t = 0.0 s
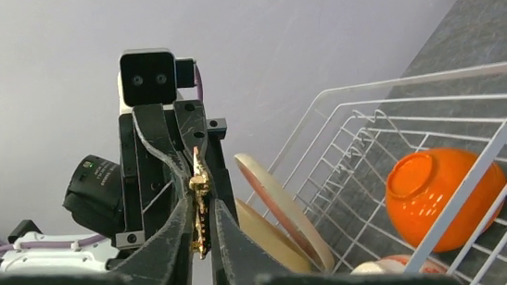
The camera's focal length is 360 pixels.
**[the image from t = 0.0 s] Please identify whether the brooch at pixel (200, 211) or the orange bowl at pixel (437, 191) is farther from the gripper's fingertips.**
orange bowl

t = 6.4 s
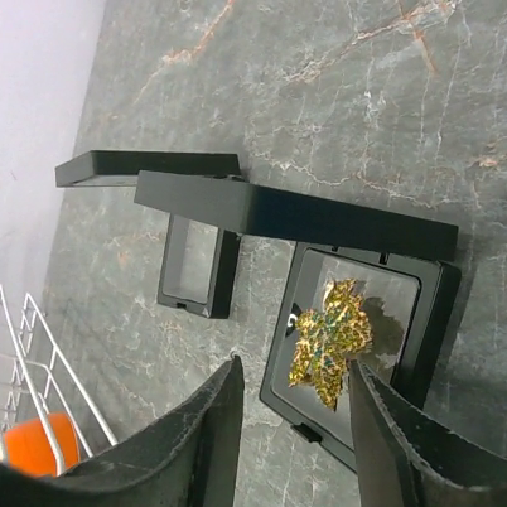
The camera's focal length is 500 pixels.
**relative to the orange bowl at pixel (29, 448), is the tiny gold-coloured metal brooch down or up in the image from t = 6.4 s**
up

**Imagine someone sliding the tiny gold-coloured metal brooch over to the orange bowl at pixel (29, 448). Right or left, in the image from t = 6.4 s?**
left

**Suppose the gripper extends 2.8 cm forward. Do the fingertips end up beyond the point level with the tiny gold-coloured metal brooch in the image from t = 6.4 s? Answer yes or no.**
Yes.

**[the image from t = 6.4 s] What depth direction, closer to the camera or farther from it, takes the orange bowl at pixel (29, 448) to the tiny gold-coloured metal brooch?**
closer

